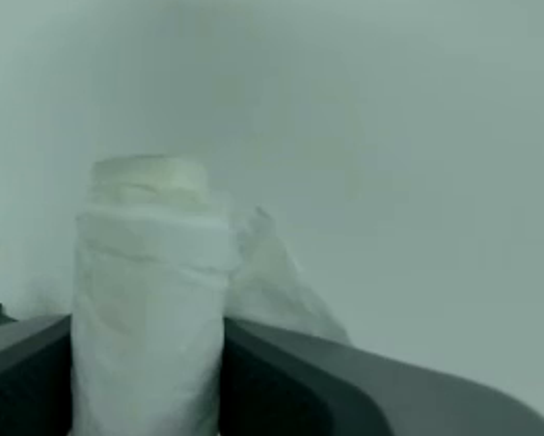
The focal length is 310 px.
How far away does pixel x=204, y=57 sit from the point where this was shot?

19.7 centimetres.

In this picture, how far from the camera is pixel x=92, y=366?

7.3 centimetres.

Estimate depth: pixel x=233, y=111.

19.9 centimetres.

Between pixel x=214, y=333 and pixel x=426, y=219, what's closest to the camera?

Pixel x=214, y=333.

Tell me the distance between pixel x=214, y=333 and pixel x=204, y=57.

18.3 centimetres.

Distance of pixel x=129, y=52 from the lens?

19.1 centimetres.

